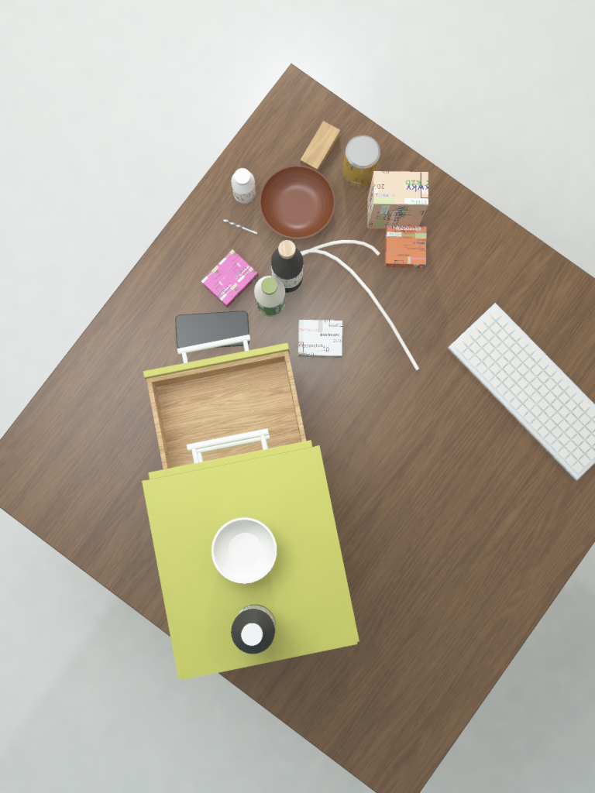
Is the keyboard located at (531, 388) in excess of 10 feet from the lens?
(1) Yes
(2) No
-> 2
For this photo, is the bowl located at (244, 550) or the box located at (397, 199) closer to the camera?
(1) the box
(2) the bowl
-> 2
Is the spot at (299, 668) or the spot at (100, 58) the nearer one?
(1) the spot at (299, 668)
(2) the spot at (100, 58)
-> 1
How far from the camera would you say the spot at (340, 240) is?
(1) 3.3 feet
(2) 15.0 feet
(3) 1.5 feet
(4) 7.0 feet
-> 4
